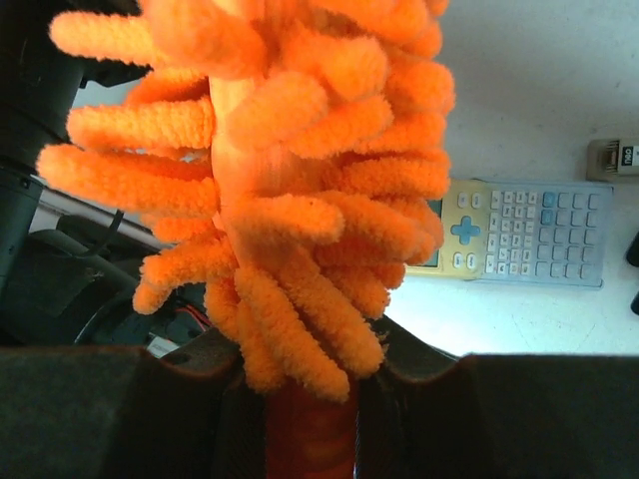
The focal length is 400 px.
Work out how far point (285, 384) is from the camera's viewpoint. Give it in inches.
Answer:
3.0
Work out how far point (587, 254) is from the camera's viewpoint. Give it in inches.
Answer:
11.4
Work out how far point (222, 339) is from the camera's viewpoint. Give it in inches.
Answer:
3.3
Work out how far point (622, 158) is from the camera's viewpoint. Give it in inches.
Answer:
10.5
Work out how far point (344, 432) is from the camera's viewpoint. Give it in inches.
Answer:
3.3
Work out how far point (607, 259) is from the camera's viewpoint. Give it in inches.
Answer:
12.0
